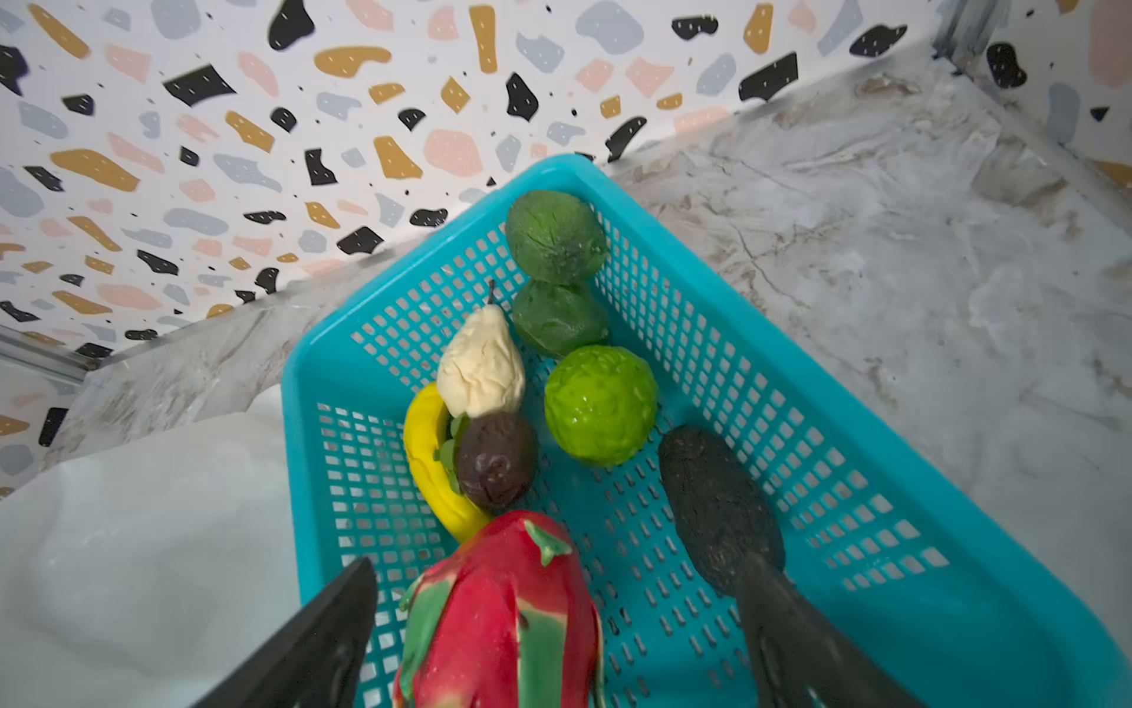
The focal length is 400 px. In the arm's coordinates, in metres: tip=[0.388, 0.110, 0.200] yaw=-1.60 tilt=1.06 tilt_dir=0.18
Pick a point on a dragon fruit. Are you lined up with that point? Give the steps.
Dragon fruit: pixel (504, 623)
Where the gripper would land, going straight down: (655, 597)
Gap right in the picture ≈ -0.049 m
Gap up in the picture ≈ -0.010 m
Picture right, in the arm's axes = (cos(yaw), sin(yaw)) = (cos(-1.60), sin(-1.60)) = (-0.029, -1.000)
Picture up, in the arm's axes = (-sin(yaw), cos(yaw)) = (1.000, -0.029)
Move = gap right × picture right + gap up × picture up = -0.049 × (-0.029, -1.000) + (-0.010) × (1.000, -0.029) = (-0.009, 0.049) m
Goal = tip + move = (0.388, 0.110) + (-0.009, 0.049) = (0.379, 0.159) m
Distance to move = √((-0.009)² + 0.049²) = 0.050 m
Lined up (within 0.02 m)? 0.050 ≥ 0.02, so no
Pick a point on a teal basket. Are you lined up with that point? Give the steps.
Teal basket: pixel (902, 561)
Where the gripper would land, going straight down: (655, 597)
Gap right in the picture ≈ 0.109 m
Gap up in the picture ≈ 0.008 m
Picture right, in the arm's axes = (cos(yaw), sin(yaw)) = (cos(-1.60), sin(-1.60)) = (-0.029, -1.000)
Picture up, in the arm's axes = (-sin(yaw), cos(yaw)) = (1.000, -0.029)
Move = gap right × picture right + gap up × picture up = 0.109 × (-0.029, -1.000) + 0.008 × (1.000, -0.029) = (0.005, -0.109) m
Goal = tip + move = (0.388, 0.110) + (0.005, -0.109) = (0.393, 0.001) m
Distance to move = √(0.005² + (-0.109)²) = 0.109 m
Lined up (within 0.02 m)? 0.109 ≥ 0.02, so no
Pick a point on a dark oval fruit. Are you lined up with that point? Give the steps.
Dark oval fruit: pixel (497, 455)
Where the gripper would land, going straight down: (655, 597)
Gap right in the picture ≈ -0.080 m
Gap up in the picture ≈ 0.072 m
Picture right, in the arm's axes = (cos(yaw), sin(yaw)) = (cos(-1.60), sin(-1.60)) = (-0.029, -1.000)
Picture up, in the arm's axes = (-sin(yaw), cos(yaw)) = (1.000, -0.029)
Move = gap right × picture right + gap up × picture up = -0.080 × (-0.029, -1.000) + 0.072 × (1.000, -0.029) = (0.074, 0.078) m
Goal = tip + move = (0.388, 0.110) + (0.074, 0.078) = (0.462, 0.188) m
Distance to move = √(0.074² + 0.078²) = 0.108 m
Lined up (within 0.02 m)? 0.108 ≥ 0.02, so no
